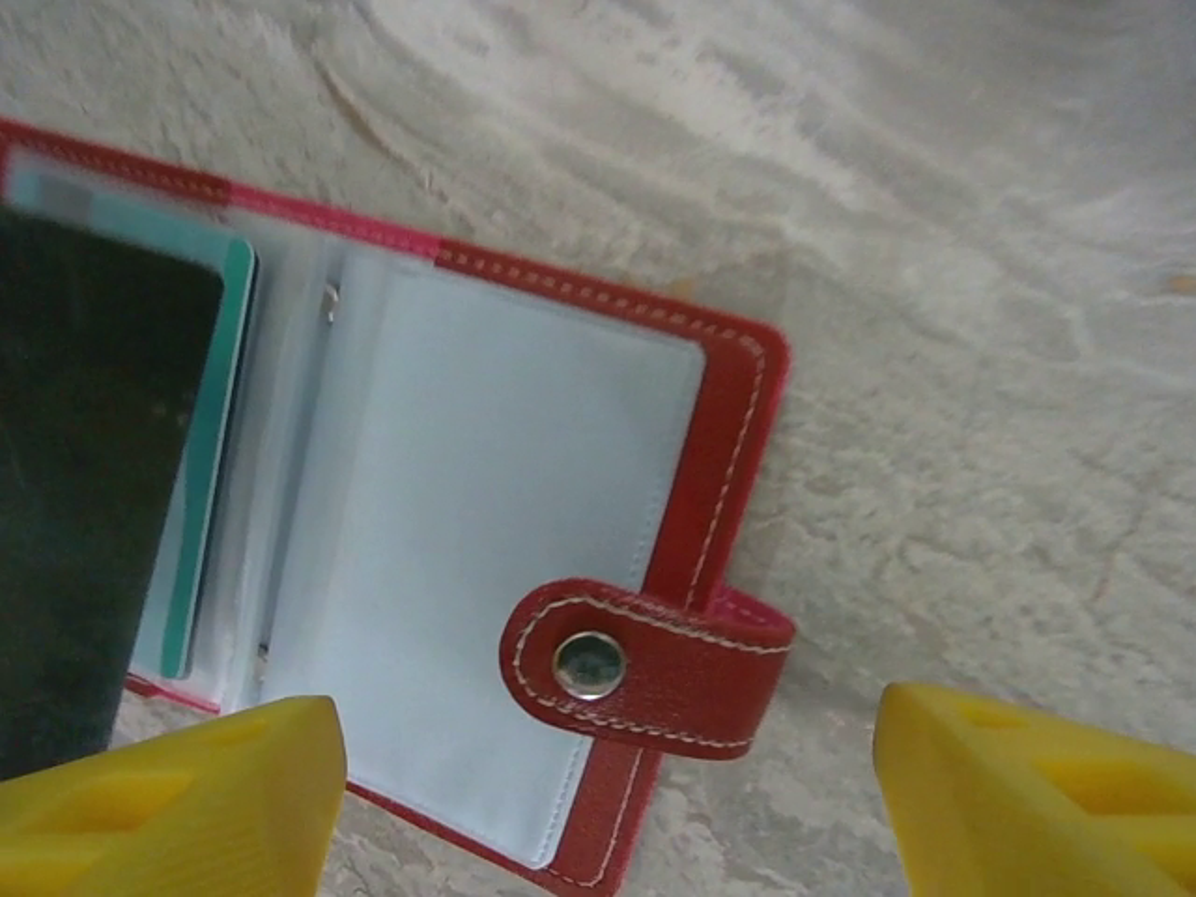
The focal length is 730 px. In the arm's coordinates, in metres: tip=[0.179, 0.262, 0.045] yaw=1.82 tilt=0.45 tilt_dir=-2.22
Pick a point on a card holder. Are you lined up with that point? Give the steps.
Card holder: at (496, 453)
Where the gripper would land: (621, 705)
Error right in the image ≈ -0.027 m
Error up in the image ≈ 0.033 m
Image right, in the arm's axes = (cos(yaw), sin(yaw)) = (cos(1.82), sin(1.82)) = (-0.247, 0.969)
Image up, in the arm's axes = (-sin(yaw), cos(yaw)) = (-0.969, -0.247)
Move = error right · image right + error up · image up = -0.027 · (-0.247, 0.969) + 0.033 · (-0.969, -0.247) = (-0.025, -0.034) m
Goal = tip + move = (0.179, 0.262) + (-0.025, -0.034) = (0.154, 0.228) m
Length of the move = √((-0.025)² + (-0.034)²) = 0.042 m
Lined up (within 0.02 m)? 0.042 ≥ 0.02, so no
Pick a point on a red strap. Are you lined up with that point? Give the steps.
Red strap: at (696, 690)
Where the gripper would land: (621, 705)
Error right in the image ≈ 0.010 m
Error up in the image ≈ 0.002 m
Image right, in the arm's axes = (cos(yaw), sin(yaw)) = (cos(1.82), sin(1.82)) = (-0.247, 0.969)
Image up, in the arm's axes = (-sin(yaw), cos(yaw)) = (-0.969, -0.247)
Move = error right · image right + error up · image up = 0.010 · (-0.247, 0.969) + 0.002 · (-0.969, -0.247) = (-0.004, 0.009) m
Goal = tip + move = (0.179, 0.262) + (-0.004, 0.009) = (0.175, 0.271) m
Length of the move = √((-0.004)² + 0.009²) = 0.010 m
Lined up (within 0.02 m)? 0.010 < 0.02, so yes
